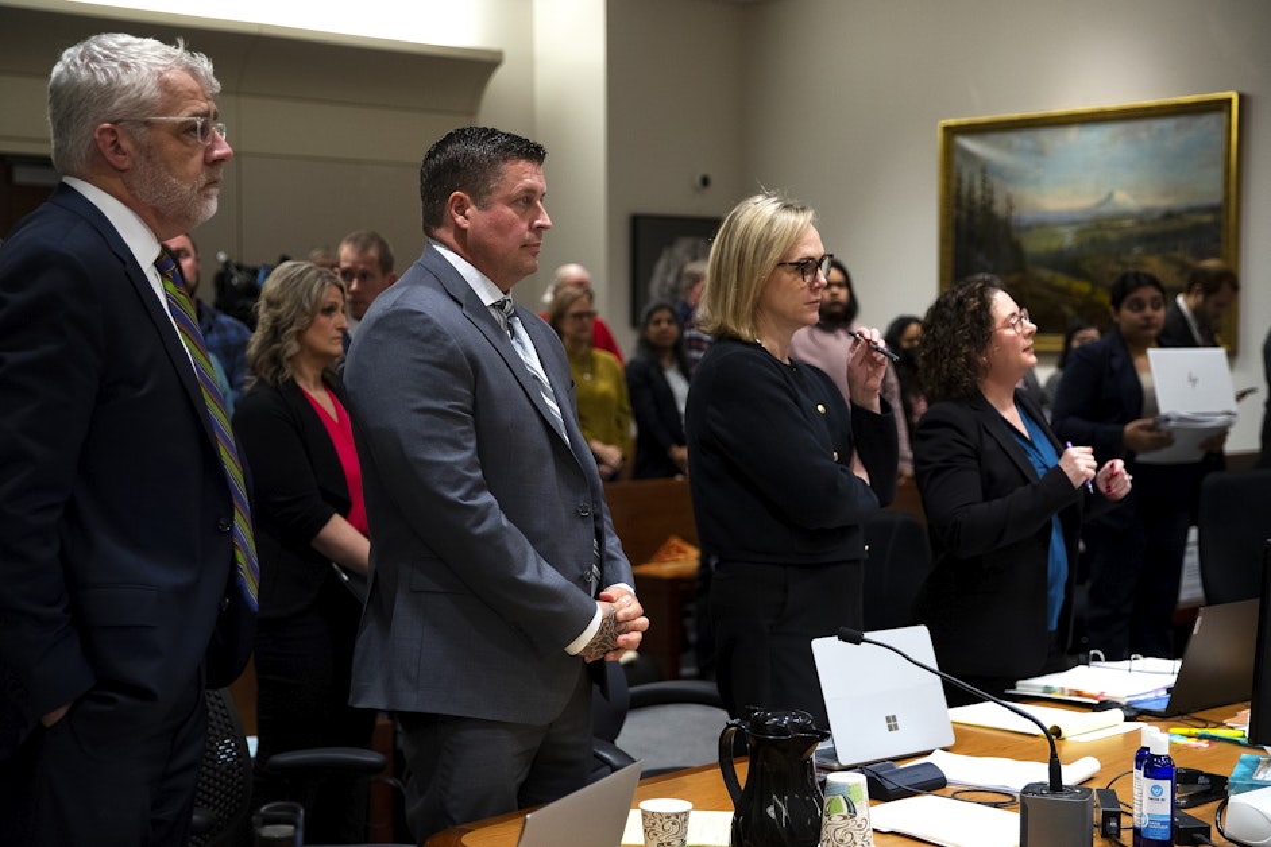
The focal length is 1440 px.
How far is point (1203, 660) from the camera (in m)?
2.480
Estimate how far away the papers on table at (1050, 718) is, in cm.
250.2
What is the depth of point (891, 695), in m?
2.248
